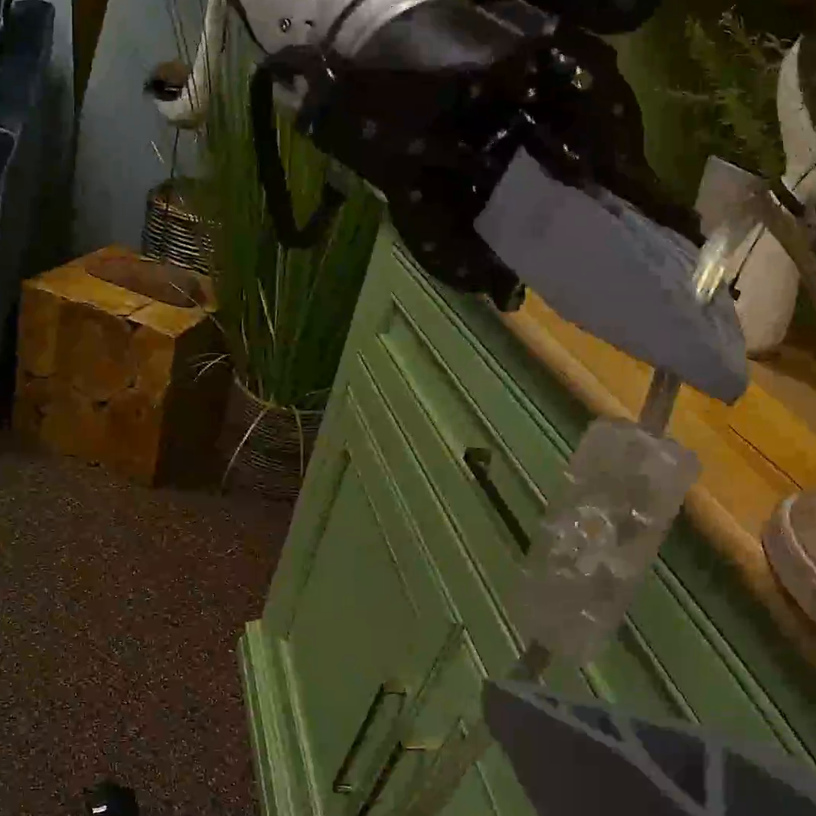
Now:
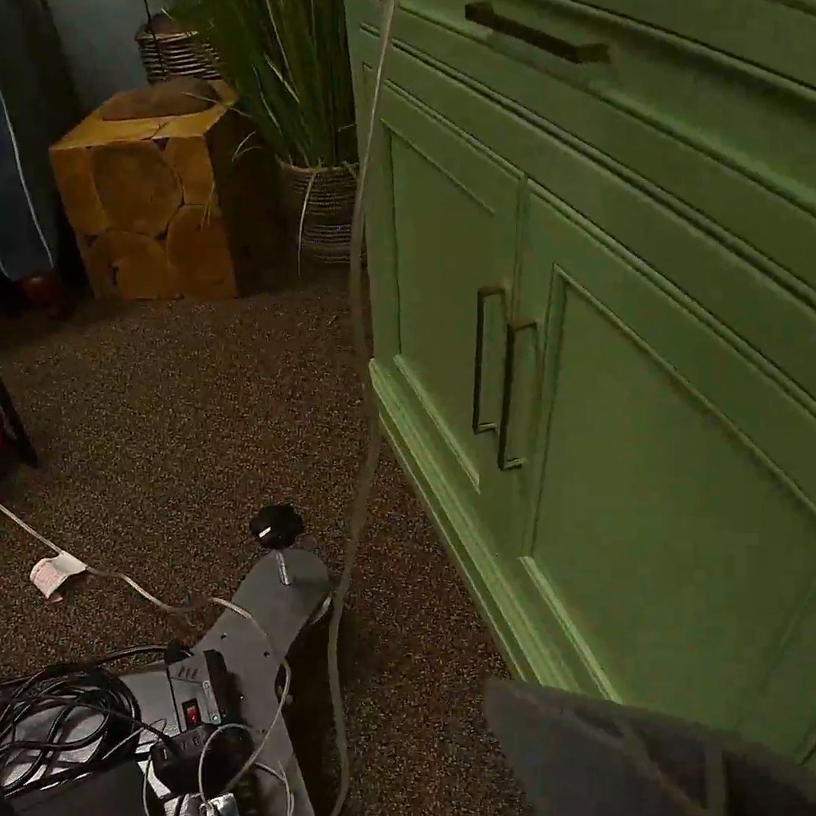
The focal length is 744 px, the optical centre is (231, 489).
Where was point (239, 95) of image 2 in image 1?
[222, 305]
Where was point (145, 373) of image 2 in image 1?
[35, 537]
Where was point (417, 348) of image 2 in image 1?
[302, 662]
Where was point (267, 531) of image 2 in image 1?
[102, 809]
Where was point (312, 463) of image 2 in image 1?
[167, 706]
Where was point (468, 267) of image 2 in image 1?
[378, 639]
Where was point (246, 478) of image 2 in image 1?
[97, 699]
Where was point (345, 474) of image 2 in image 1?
[195, 730]
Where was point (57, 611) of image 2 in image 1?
out of view
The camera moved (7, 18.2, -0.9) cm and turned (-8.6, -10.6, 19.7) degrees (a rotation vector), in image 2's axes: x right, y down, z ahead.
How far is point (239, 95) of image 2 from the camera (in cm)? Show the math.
Match in image 1: (222, 305)
Lens distortion: too large to triangulate
Depth by eye ≈ 144.5 cm
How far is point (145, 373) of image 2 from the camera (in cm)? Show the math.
Match in image 1: (35, 537)
Lens distortion: small
Corrected for the turn = (35, 537) rotated by (8.6, 10.6, -19.7) degrees = (183, 465)
Parallax in y = 465 - 373 = 92 px
Pixels from centre = 465 - 489 = -24 px
Depth = (focal length × move down - pixels from centre × move ahead) / parallax = (744 × 18.2 - (-24) × (-0.9)) / 92 = (13540.8 - 21.6) / 92 = 13519.2 / 92 = 146.9 cm
